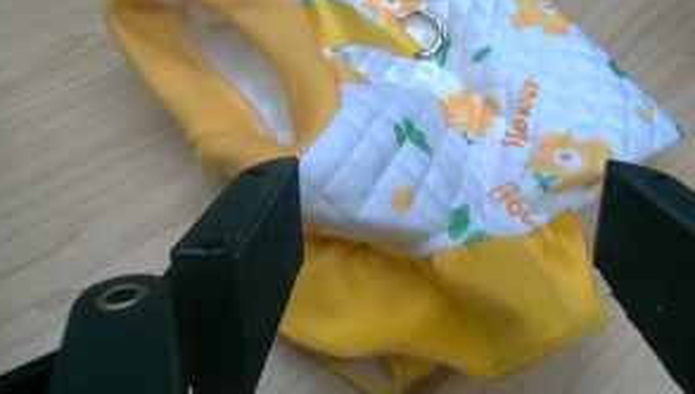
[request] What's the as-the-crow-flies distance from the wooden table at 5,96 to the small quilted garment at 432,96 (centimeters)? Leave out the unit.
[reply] 16.6
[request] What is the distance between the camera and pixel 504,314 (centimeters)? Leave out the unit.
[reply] 11.8
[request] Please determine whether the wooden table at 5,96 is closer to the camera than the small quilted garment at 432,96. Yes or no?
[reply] No.
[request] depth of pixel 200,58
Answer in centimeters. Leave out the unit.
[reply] 19.2
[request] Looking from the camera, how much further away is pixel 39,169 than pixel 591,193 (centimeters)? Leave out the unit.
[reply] 3.7
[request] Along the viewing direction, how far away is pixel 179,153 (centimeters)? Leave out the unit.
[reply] 19.5
